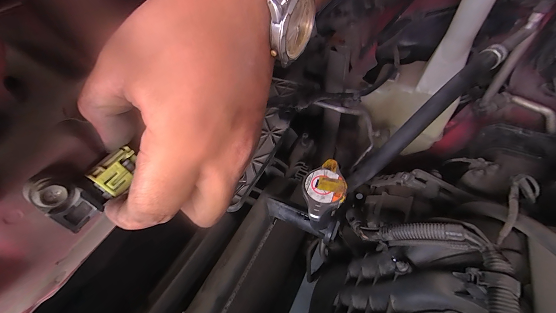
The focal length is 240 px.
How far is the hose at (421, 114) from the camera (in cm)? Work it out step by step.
Edges: (347, 186), (503, 46)
Real size ≈ 26.4 cm
Apparent size = √((503 − 347)² + (186 − 46)²) = 210 px
Distance from the camera = focal length × real size ÷ apparent size = 240 × 26.4 ÷ 210 = 30.2 cm
